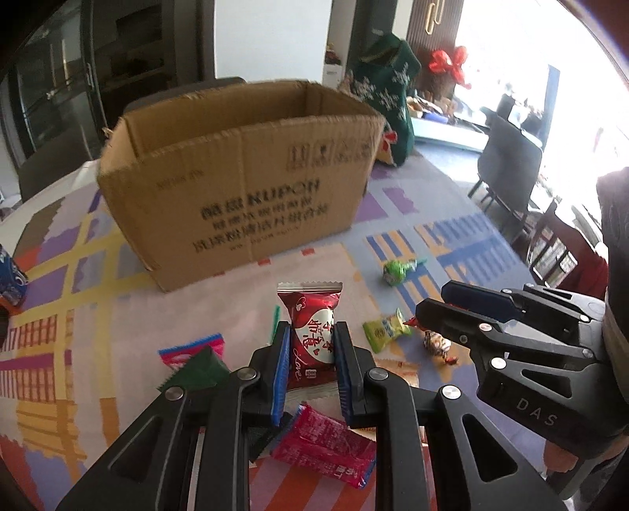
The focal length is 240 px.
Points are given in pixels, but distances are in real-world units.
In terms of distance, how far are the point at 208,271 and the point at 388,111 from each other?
0.35 metres

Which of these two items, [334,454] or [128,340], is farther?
[128,340]

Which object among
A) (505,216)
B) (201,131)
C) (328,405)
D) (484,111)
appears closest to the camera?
(328,405)

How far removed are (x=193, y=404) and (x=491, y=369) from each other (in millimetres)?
112

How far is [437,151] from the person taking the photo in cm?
218.4

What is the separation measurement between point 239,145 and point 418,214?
280mm

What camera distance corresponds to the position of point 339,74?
2.57 metres

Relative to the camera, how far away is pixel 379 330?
8.24 inches

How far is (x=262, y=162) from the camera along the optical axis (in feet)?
0.51

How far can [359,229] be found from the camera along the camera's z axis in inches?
11.62

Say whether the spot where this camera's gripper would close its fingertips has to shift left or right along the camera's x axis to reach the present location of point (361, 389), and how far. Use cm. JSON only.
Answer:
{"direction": "right", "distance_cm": 1.8}

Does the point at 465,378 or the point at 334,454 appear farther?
the point at 465,378

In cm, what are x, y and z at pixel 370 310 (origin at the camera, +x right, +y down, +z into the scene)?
(5.7, 4.2, 23.1)

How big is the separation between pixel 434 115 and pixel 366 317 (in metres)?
2.45

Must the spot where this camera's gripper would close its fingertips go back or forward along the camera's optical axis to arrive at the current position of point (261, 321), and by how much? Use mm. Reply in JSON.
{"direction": "forward", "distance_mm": 83}

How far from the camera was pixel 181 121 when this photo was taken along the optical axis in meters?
0.21

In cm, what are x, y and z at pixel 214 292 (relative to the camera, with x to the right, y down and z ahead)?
(-9.7, 2.5, 22.5)

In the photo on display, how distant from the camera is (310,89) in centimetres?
24.0

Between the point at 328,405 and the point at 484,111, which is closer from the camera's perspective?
the point at 328,405

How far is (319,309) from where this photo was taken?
12.2cm

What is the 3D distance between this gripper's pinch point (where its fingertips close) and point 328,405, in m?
0.09

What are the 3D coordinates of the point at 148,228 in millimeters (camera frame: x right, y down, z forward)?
(-120, -29, 147)

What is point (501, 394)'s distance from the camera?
5.8cm

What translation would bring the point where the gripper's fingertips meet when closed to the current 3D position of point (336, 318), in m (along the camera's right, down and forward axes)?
(0.024, 0.013, 0.092)

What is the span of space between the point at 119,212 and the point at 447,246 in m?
0.36

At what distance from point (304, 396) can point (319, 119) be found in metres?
0.18

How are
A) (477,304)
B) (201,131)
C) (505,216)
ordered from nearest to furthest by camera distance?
(477,304), (201,131), (505,216)
